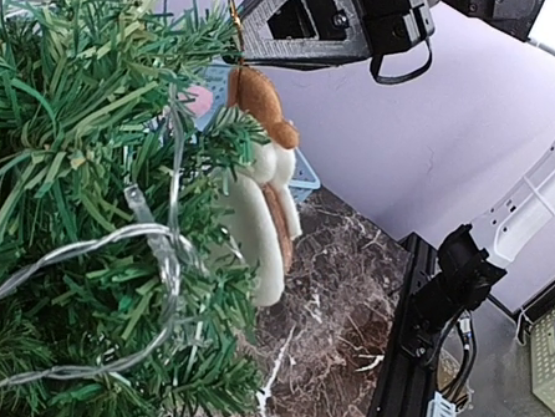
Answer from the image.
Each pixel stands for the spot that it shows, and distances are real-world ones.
est. distance the spot at pixel (274,360) to the spot at pixel (406,386) - 18.1 centimeters
depth of the spot at pixel (189,156) - 13.1 centimeters
the spot at pixel (242,203) observed depth - 19.6 centimeters
